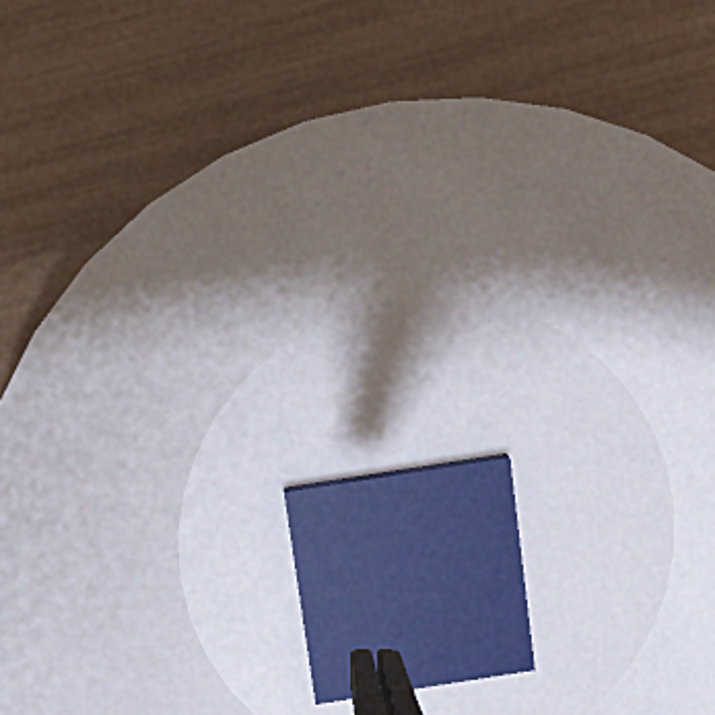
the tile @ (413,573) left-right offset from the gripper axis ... right 0.7 inches
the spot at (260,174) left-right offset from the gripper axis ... left 0.8 inches
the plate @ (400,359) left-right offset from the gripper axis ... right 0.6 inches
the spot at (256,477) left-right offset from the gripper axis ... left 0.8 inches
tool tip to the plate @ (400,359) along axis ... 2.5 inches
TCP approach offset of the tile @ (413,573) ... 2.3 inches
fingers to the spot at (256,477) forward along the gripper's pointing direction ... 2.5 inches
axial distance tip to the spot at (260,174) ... 1.8 inches
